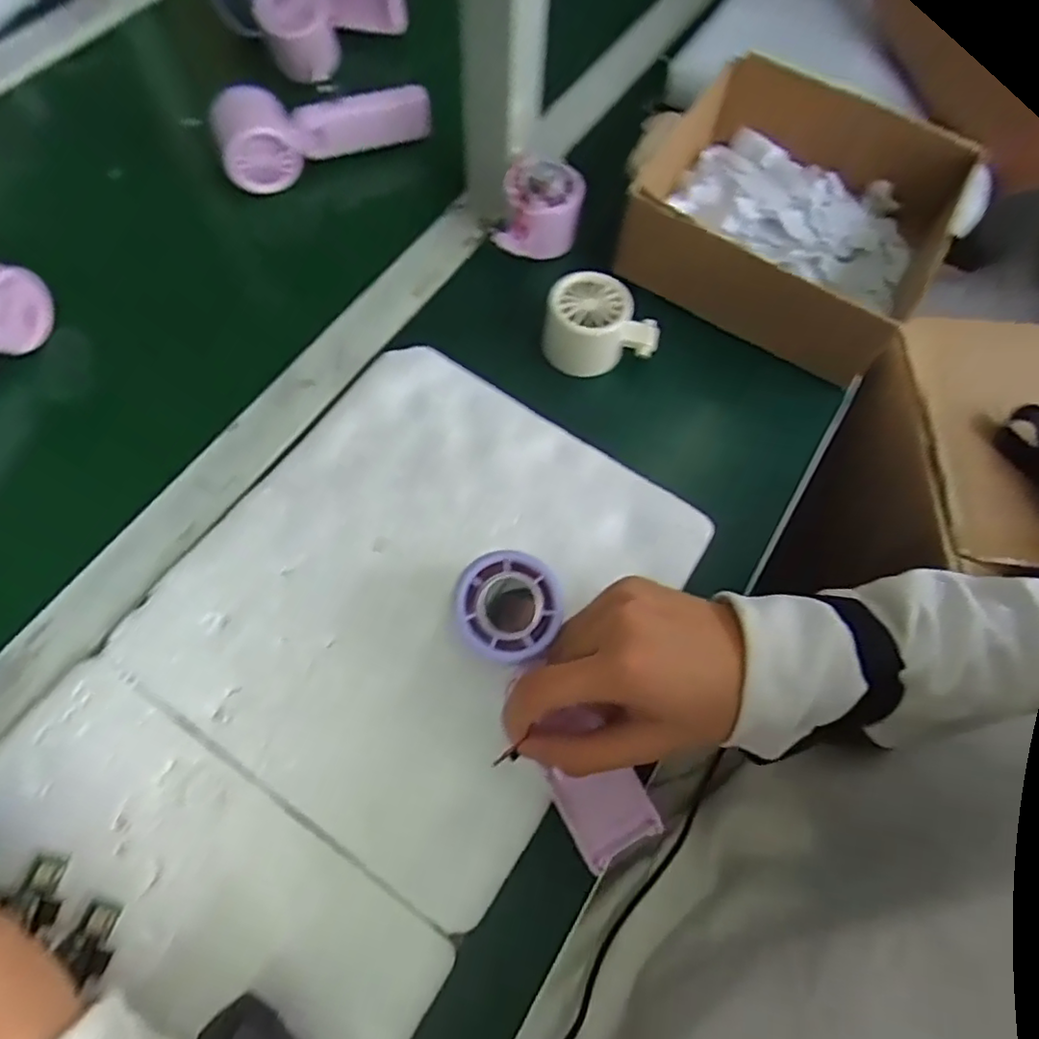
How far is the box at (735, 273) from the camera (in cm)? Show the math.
Edge pixels: (663, 141), (934, 276)
Physical size ≈ 23.3 cm
Size in the image = sqrt((934 - 663)^2 + (276 - 141)^2) = 303 px
Focal length ≈ 650 px
Distance = focal length * physical size / size in the image = 650 * 23.3 / 303 = 50.0 cm
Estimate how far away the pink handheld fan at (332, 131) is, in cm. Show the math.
Edge pixels: (210, 129), (430, 129)
Physical size ≈ 17.7 cm
Size in the image = 430 - 210 = 220 px
Distance = focal length * physical size / size in the image = 650 * 17.7 / 220 = 52.3 cm
